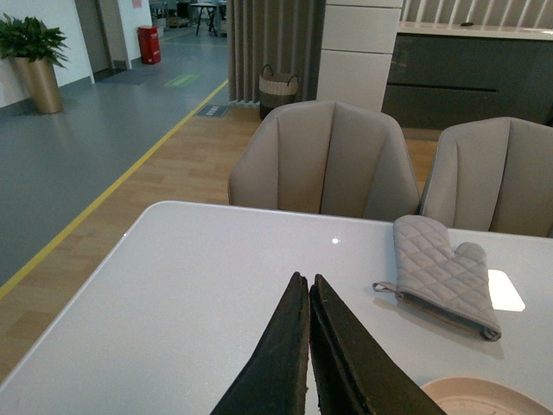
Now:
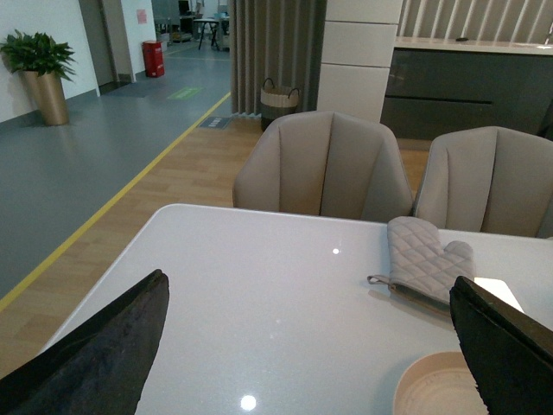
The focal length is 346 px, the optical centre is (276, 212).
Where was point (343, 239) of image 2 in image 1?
[346, 240]
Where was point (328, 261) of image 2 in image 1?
[330, 265]
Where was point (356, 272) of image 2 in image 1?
[360, 278]
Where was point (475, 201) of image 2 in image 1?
[486, 197]
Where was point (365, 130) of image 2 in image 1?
[369, 121]
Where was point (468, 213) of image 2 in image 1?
[478, 208]
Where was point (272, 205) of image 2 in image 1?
[270, 200]
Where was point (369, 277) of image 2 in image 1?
[374, 284]
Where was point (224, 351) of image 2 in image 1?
[215, 369]
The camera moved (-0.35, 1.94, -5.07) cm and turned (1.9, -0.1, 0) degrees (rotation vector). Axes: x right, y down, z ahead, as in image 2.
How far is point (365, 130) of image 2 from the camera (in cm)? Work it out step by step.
Match in image 1: (369, 121)
Lens distortion: small
Without the rotation = (369, 121) rotated by (-1.9, 0.1, 0) degrees = (369, 133)
Shift in x = 369 − 365 = 4 px, too small to triangulate
Depth by eye ≈ 83.6 cm
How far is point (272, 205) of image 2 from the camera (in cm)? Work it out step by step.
Match in image 1: (270, 200)
Lens distortion: small
Without the rotation = (270, 200) rotated by (-1.9, 0.1, 0) degrees = (271, 211)
Shift in y = 211 − 205 = 6 px, too small to triangulate
Depth by eye ≈ 90.3 cm
